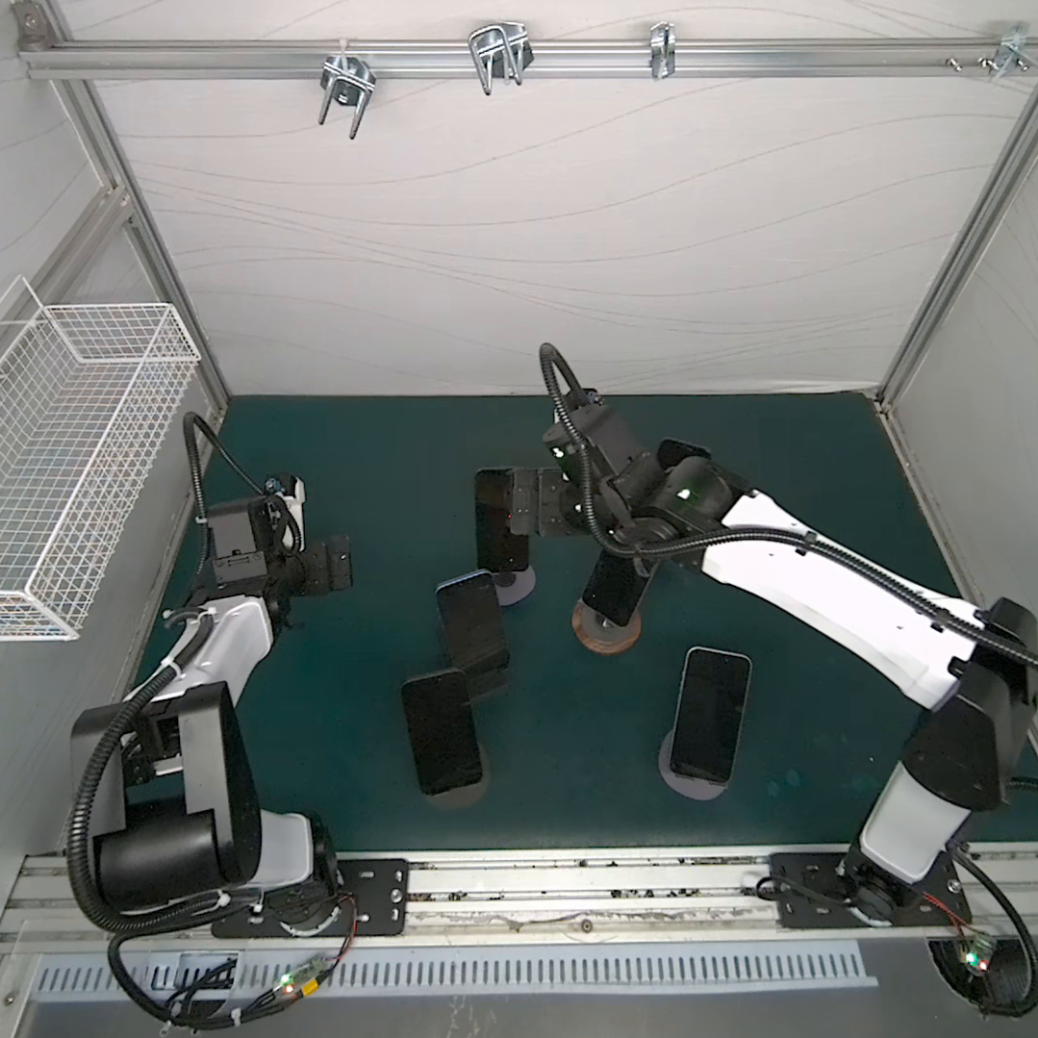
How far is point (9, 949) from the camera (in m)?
0.722
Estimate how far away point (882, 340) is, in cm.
119.5
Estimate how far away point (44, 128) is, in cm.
84.3
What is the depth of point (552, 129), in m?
0.915
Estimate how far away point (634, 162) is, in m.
0.952
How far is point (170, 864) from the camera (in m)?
0.427
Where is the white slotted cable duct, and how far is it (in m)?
(206, 983), 0.718 m
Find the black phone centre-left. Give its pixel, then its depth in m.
(470, 615), 0.822 m
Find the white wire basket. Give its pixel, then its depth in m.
(12, 495), 0.704 m
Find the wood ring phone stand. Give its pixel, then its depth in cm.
(598, 634), 95.0 cm
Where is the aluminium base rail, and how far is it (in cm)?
(988, 897), 73.4 cm
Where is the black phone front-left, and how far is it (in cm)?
(444, 735), 77.6 cm
